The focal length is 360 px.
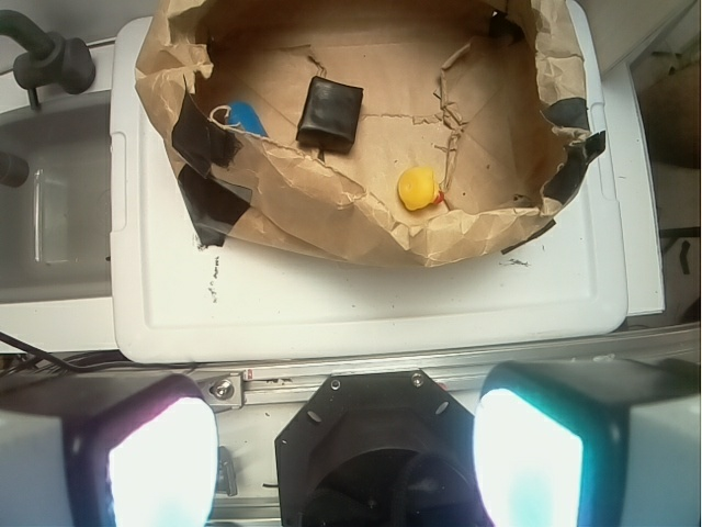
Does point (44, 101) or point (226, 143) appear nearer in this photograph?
point (226, 143)

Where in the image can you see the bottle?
(247, 118)

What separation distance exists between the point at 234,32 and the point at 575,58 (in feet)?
0.860

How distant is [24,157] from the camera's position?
0.318m

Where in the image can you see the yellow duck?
[417, 189]

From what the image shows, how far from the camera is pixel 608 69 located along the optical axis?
29.8cm

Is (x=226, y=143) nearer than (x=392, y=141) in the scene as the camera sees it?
Yes

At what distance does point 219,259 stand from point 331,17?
0.232m

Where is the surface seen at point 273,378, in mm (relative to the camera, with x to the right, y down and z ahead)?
(-50, 91, 298)

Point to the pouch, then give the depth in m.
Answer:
(330, 111), 0.280 m

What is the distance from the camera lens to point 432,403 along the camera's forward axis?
0.252 metres

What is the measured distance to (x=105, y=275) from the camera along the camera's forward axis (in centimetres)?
30.9

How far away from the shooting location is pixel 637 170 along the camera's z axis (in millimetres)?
302

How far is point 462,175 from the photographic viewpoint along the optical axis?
303 mm

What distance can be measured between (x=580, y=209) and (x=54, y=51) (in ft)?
1.565

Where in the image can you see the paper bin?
(329,226)

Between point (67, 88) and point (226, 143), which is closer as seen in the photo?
point (226, 143)

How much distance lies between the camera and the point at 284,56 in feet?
1.028

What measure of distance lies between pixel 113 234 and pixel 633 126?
47.5 centimetres

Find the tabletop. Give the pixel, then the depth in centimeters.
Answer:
[329, 307], 30.1 centimeters

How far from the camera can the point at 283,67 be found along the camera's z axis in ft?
1.026

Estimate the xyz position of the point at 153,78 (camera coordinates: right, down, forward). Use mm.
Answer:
(-99, -104, 191)
